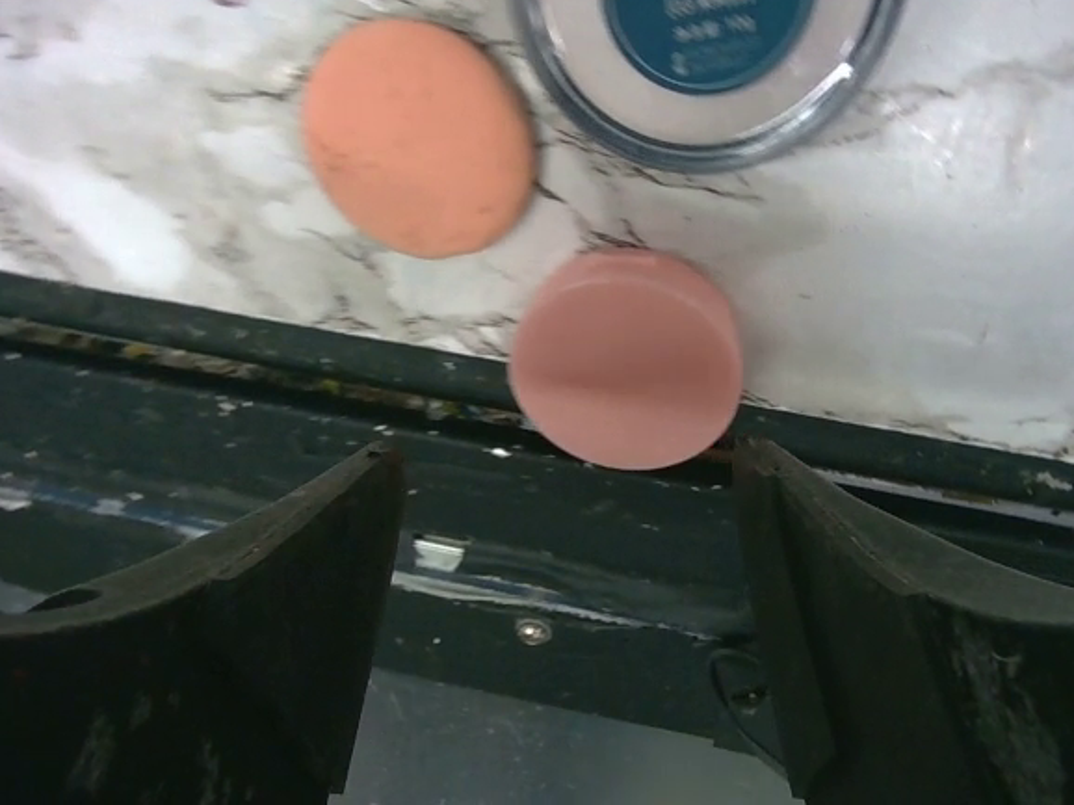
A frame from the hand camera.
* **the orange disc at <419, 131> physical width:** 0.053 meters.
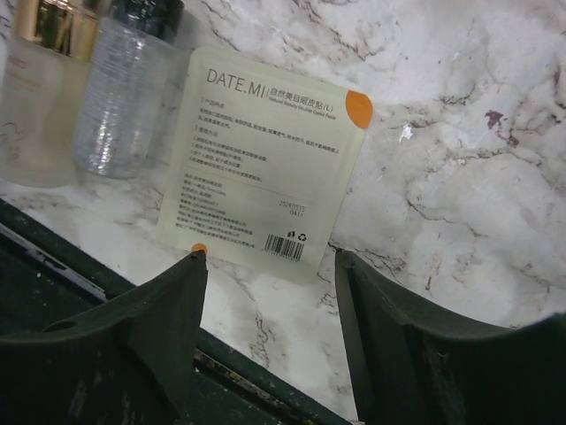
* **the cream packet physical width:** 0.099 meters.
